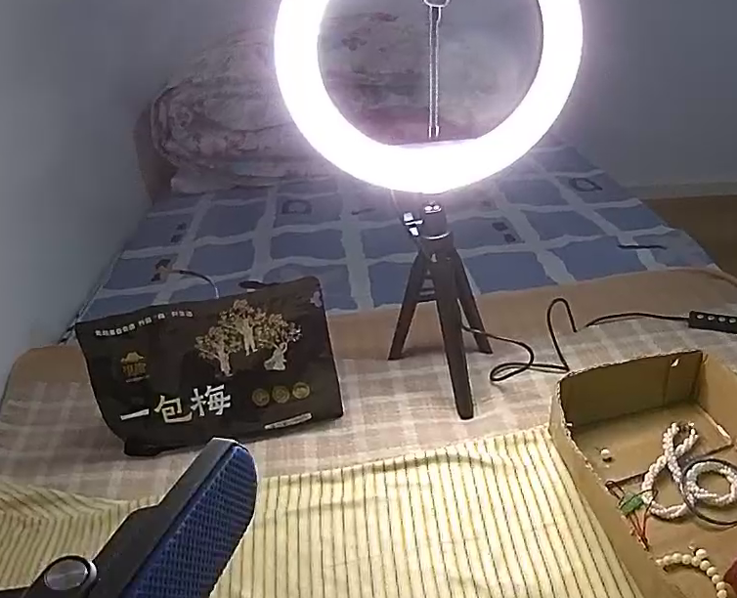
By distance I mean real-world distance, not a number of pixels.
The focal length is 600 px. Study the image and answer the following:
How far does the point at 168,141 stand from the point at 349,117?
0.847 meters

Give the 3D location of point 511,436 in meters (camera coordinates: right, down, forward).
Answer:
(0.128, 0.126, 0.532)

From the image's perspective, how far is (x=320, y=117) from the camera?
0.471 meters

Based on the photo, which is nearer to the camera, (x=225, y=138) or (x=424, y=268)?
(x=424, y=268)

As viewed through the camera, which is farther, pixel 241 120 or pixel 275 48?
pixel 241 120

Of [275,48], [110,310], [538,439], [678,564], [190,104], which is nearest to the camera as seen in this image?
[678,564]

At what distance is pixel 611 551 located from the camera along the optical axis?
0.406 meters

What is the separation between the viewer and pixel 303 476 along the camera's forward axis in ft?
1.688

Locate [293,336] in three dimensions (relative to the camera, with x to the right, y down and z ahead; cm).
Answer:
(-6.9, 3.4, 55.0)

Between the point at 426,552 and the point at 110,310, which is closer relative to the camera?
the point at 426,552

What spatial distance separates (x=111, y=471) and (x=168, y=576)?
1.708 ft

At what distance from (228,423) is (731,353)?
1.798ft

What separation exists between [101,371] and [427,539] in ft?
1.068

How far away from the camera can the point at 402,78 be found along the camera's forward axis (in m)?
1.183

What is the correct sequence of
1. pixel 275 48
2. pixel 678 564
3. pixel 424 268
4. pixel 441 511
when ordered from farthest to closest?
1. pixel 424 268
2. pixel 441 511
3. pixel 275 48
4. pixel 678 564

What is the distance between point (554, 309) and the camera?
72.7cm

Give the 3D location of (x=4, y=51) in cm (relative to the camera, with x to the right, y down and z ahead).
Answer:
(-50.6, -31.1, 65.1)

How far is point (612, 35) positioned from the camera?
1642 millimetres

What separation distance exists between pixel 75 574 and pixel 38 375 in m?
0.708

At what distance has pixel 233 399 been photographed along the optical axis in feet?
1.829

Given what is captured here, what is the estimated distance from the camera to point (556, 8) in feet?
1.461

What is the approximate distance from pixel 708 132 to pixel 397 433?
1.827 meters

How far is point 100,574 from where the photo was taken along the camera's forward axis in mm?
76
